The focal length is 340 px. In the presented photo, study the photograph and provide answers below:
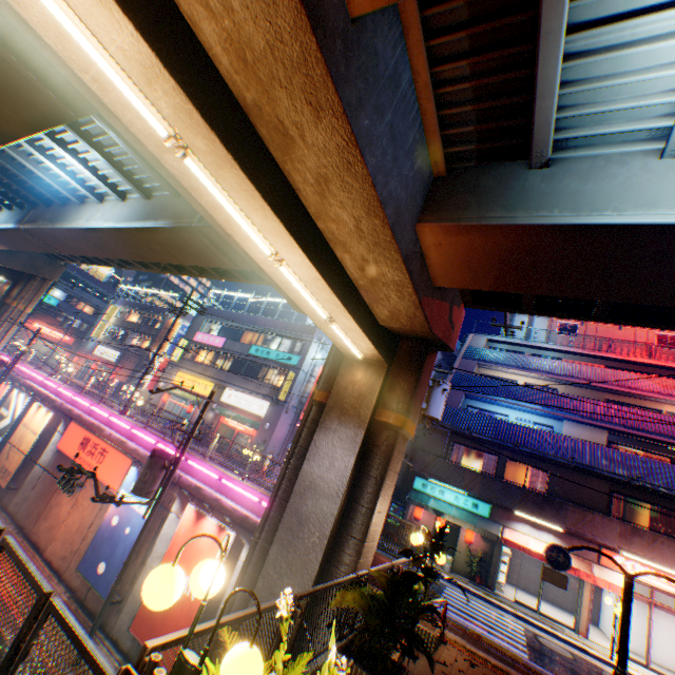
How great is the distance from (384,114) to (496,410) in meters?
22.3

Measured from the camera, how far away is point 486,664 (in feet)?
26.8

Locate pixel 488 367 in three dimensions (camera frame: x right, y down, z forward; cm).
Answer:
(1176, 234, 2623)

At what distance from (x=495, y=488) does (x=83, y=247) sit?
2424cm

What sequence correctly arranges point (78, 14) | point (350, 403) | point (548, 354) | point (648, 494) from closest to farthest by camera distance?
point (78, 14), point (350, 403), point (648, 494), point (548, 354)

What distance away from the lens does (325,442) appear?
10.0 meters

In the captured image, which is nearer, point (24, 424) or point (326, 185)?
point (326, 185)

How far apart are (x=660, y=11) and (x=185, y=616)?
58.1ft

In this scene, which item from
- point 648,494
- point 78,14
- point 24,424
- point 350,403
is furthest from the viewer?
point 24,424

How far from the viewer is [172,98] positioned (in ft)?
12.9

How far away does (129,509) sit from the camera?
1447 centimetres

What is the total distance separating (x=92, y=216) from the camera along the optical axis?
13.8 m

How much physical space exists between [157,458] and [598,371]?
87.6ft

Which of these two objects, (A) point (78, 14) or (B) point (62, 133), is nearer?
(A) point (78, 14)

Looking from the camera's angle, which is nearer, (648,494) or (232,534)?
(232,534)

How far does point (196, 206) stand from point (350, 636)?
879 centimetres

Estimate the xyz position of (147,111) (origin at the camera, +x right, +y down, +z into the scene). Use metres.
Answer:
(-2.35, -2.79, 4.16)

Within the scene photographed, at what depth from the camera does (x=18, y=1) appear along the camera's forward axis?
3521mm

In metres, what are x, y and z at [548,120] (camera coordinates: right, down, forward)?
(3.25, -3.33, 5.18)

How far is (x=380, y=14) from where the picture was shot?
4.28 meters

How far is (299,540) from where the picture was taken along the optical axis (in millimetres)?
9055

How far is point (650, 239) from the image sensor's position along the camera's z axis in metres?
4.99

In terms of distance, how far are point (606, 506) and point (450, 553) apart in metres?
9.55
